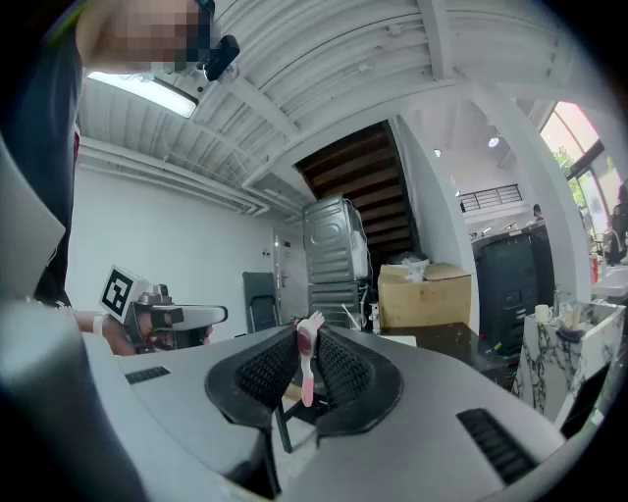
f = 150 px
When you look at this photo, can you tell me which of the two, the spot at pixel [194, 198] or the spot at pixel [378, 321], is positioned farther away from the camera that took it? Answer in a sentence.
Of the spot at pixel [194, 198] and the spot at pixel [378, 321], the one with the larger depth is the spot at pixel [194, 198].
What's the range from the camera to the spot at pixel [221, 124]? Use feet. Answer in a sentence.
The distance between the lens and the spot at pixel [221, 124] is 3.9 feet.
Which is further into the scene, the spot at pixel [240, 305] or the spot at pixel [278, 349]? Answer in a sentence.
Between the spot at pixel [278, 349] and the spot at pixel [240, 305], the one that lies farther from the camera is the spot at pixel [240, 305].
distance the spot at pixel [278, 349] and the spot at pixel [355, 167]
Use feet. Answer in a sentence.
The segment joining the spot at pixel [278, 349] and the spot at pixel [355, 167] has a length of 6.9 feet.
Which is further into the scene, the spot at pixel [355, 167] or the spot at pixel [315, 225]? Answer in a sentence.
Measured from the camera, the farther of the spot at pixel [355, 167] and the spot at pixel [315, 225] is the spot at pixel [355, 167].
